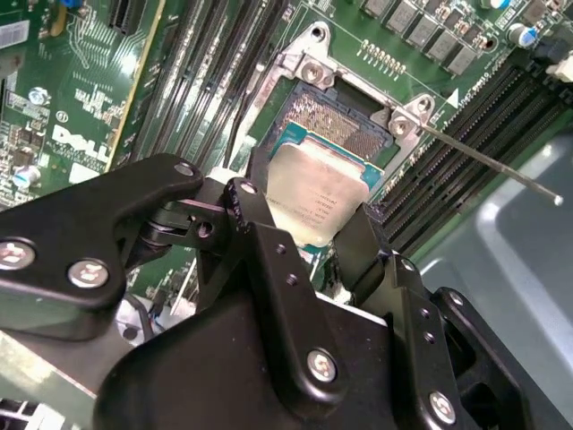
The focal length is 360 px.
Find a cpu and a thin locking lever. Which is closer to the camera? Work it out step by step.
Cpu: at (317, 188), depth ≈ 14.4 cm
Thin locking lever: at (490, 160), depth ≈ 11.7 cm
Depths: 11.7 < 14.4
Closer: thin locking lever
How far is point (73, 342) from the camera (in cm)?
5.9
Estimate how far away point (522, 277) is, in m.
0.15
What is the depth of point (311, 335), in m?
0.07
